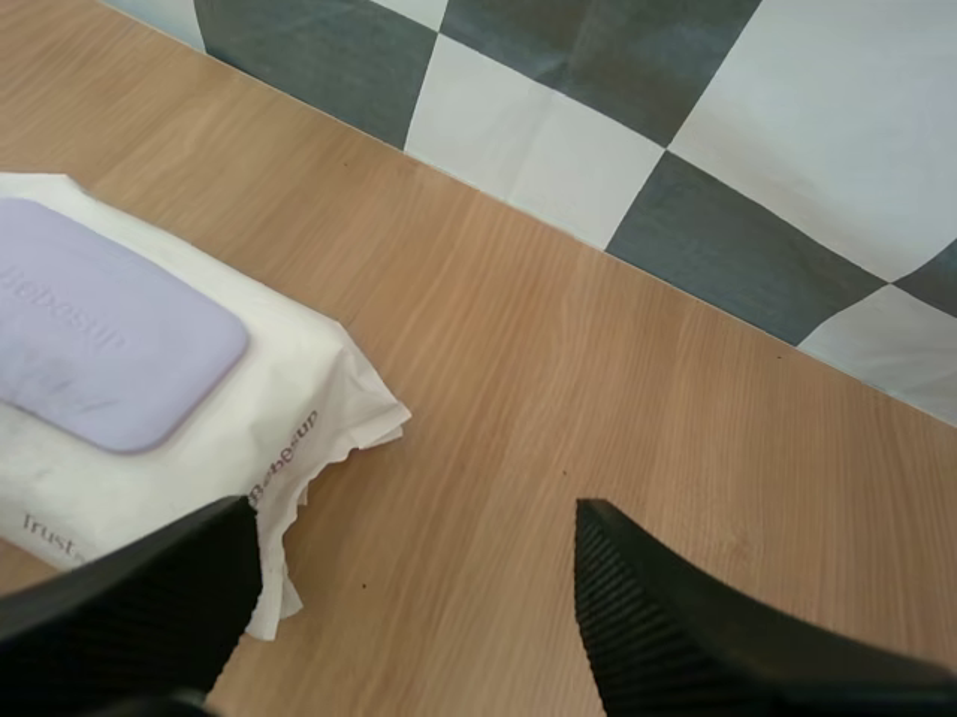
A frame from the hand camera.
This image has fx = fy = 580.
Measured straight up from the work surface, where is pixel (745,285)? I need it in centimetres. 2.5 cm.
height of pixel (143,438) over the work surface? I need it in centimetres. 7.5 cm.
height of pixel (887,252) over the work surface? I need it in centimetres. 9.6 cm.
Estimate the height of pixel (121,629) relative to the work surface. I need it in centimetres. 18.0 cm.
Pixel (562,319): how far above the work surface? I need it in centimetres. 0.0 cm.
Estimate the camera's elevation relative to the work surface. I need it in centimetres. 27.1 cm.
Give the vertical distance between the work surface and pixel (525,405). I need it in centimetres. 0.0 cm.
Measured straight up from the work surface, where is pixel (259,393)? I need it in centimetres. 6.8 cm.
